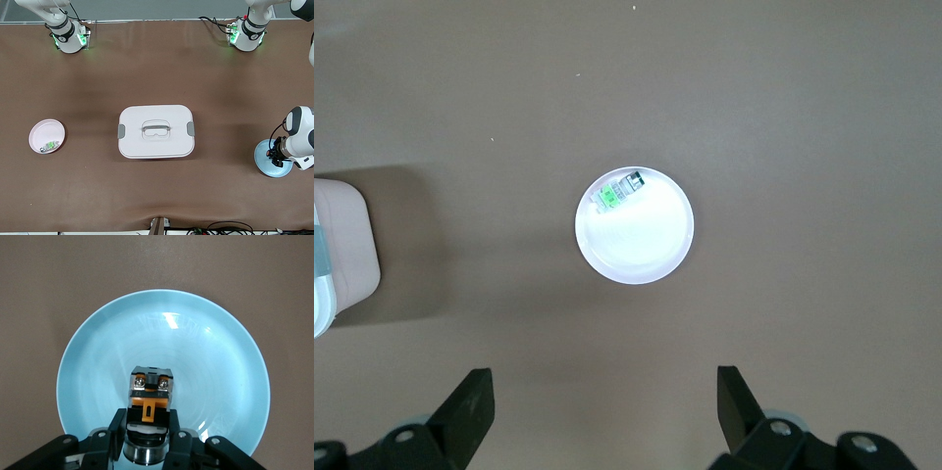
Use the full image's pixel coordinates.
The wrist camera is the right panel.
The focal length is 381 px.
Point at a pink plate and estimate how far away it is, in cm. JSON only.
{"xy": [643, 250], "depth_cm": 61.0}
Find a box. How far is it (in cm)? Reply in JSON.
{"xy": [338, 246], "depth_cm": 52.2}
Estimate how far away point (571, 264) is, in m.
0.621
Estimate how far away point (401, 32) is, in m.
0.577
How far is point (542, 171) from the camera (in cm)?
60.1
